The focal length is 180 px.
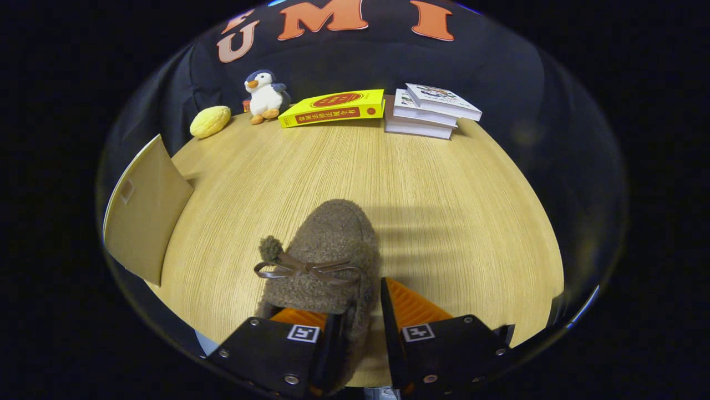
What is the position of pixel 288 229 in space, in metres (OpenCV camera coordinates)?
(-0.090, 0.032, 0.214)

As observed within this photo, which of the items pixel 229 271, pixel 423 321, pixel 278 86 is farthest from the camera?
pixel 278 86

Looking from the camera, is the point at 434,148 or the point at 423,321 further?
the point at 434,148

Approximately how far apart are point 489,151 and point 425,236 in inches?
13.43

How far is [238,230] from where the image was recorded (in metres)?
0.21

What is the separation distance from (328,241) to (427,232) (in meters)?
0.13

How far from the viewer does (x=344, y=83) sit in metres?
0.54

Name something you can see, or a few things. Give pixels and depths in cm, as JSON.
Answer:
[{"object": "worktop", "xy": [444, 194], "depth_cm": 25.4}, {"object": "fuzzy brown shoe", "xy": [326, 261], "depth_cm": 11.9}]

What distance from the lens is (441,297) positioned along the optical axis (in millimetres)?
157

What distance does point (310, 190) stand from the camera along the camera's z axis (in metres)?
0.26

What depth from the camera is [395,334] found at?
0.07 metres

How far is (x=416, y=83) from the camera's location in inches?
19.58

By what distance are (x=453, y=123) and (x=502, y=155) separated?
6.51 inches

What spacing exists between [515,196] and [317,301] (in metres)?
0.37

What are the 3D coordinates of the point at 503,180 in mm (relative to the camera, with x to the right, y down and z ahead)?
(291, -63, 282)

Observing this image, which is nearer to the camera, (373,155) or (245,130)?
(373,155)

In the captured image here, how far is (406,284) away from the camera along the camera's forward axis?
0.17m

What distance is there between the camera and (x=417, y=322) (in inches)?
3.01
